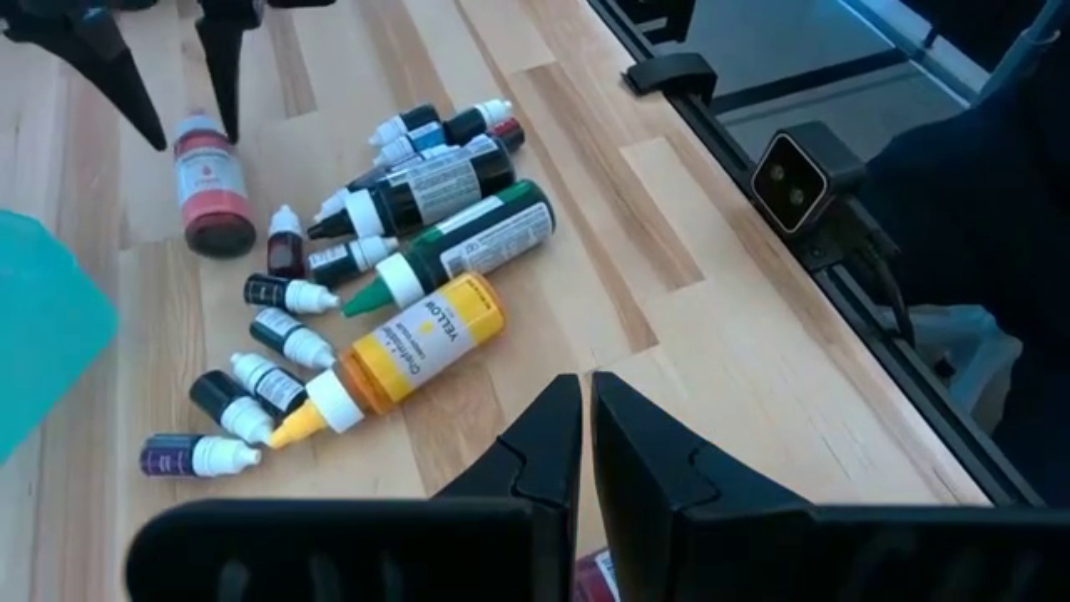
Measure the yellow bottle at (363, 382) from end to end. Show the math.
Actual size ≈ 12.0 cm
Opposite edges: (274, 447), (492, 289)
Size in pixels = √((492 - 274)² + (447 - 289)²) = 269 px
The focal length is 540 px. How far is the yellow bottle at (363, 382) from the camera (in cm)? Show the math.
Depth = focal length × actual size / size in pixels = 540 × 12.0 / 269 = 24.1 cm
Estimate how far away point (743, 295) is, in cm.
29.6
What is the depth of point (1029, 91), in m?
0.542
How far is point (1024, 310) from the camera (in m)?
0.543
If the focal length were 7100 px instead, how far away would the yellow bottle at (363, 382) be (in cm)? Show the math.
Depth = focal length × actual size / size in pixels = 7100 × 12.0 / 269 = 316.7 cm
